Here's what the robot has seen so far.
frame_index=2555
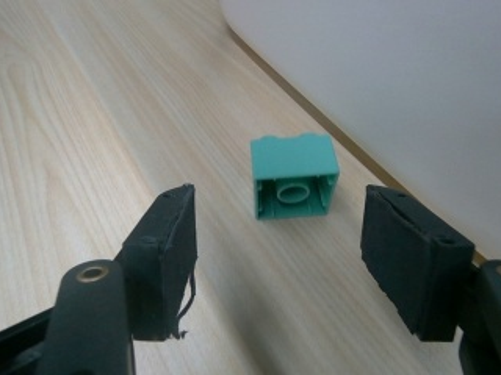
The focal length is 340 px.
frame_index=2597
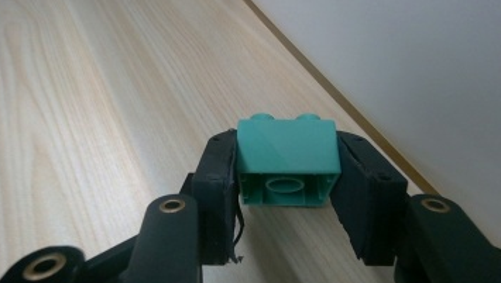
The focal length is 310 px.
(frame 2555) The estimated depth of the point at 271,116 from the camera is 18.5 centimetres.
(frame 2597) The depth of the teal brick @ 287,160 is 8.1 centimetres.
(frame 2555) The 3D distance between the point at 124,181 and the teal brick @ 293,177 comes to 8.6 centimetres.
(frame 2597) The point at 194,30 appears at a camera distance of 17.7 centimetres.
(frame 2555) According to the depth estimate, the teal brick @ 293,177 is 12.4 centimetres from the camera.
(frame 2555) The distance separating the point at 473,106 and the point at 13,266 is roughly 18.5 centimetres.
